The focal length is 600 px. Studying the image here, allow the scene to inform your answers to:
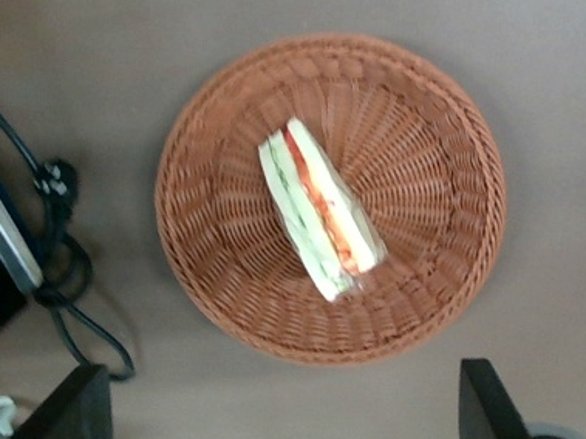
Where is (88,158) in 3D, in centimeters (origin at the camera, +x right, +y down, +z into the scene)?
(-18.3, -5.6, 56.3)

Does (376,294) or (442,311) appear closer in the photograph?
(442,311)

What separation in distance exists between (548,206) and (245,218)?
282 millimetres

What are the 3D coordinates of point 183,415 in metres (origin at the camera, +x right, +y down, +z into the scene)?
(-0.110, 0.200, 0.650)

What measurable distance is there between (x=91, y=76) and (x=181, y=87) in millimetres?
78

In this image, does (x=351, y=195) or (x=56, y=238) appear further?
(x=56, y=238)

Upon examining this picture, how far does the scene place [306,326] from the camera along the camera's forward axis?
569 mm

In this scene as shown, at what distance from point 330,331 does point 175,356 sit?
0.17 m

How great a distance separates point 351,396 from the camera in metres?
0.63

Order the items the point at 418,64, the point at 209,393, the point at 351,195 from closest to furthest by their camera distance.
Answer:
the point at 418,64, the point at 351,195, the point at 209,393

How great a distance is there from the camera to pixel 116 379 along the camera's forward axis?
2.084 feet

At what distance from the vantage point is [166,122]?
21.49 inches

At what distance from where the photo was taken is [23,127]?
55.9 centimetres

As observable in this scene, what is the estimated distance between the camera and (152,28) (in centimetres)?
51.8

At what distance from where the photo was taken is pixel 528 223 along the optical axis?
21.54 inches

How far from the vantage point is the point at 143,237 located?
23.04 inches

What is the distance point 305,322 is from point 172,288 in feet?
0.44
